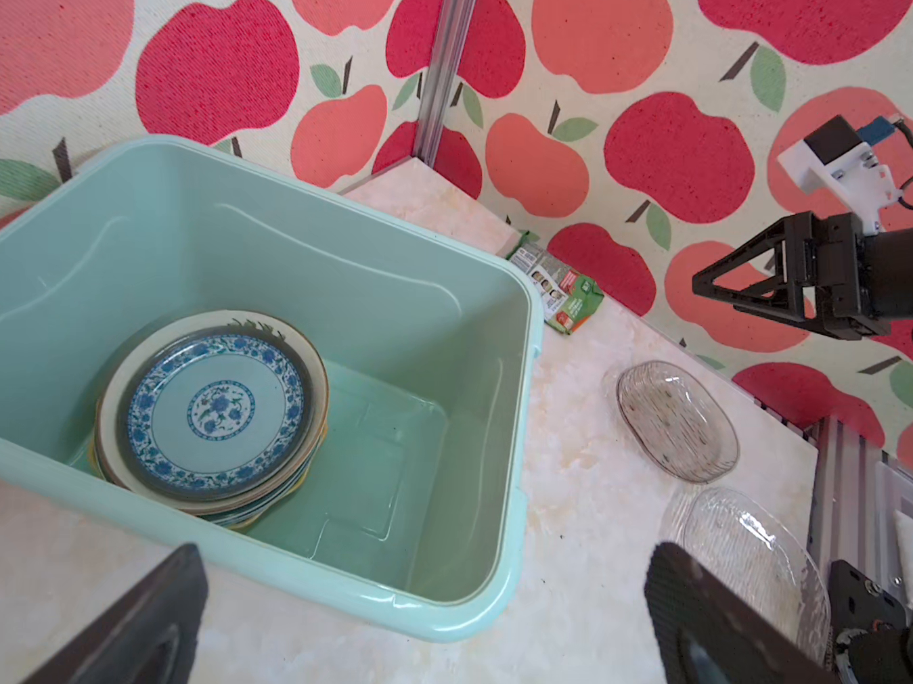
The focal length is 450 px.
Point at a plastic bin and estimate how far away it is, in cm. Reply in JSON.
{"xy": [181, 237], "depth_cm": 42.2}
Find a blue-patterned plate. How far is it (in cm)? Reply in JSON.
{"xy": [220, 410], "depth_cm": 39.4}
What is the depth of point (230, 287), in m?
0.463
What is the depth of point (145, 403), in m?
0.379
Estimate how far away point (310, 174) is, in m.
0.649
